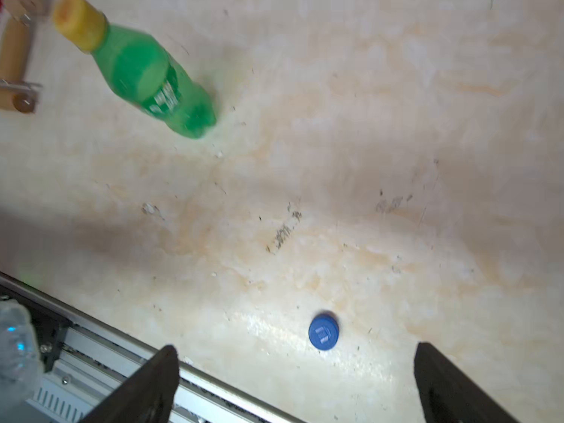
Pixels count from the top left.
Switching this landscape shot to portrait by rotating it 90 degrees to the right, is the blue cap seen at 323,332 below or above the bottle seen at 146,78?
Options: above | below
below
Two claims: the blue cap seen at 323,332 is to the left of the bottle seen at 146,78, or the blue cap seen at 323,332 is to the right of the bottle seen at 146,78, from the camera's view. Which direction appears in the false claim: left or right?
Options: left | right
left
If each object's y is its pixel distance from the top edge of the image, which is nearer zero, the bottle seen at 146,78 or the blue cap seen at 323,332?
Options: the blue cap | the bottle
the bottle
